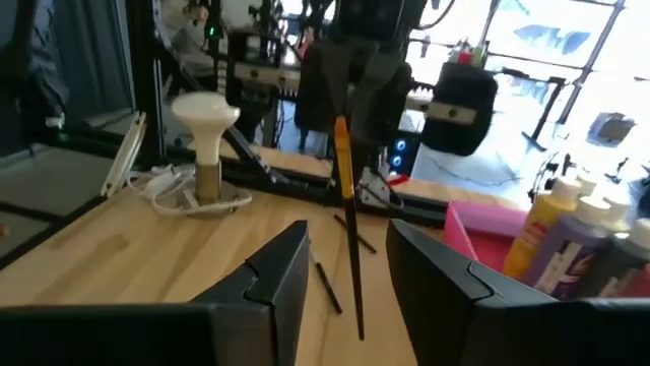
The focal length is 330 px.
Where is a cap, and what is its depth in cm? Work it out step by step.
Location: (590, 212)
Opposite edges: (584, 223), (596, 198)
Size in the image = √((596 - 584)² + (223 - 198)²) = 28 px
Actual size ≈ 3.1 cm
Depth = focal length × actual size / size in the image = 330 × 3.1 / 28 = 36.5 cm
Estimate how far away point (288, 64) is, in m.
0.237
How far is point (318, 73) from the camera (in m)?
0.210
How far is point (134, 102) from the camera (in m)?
0.566
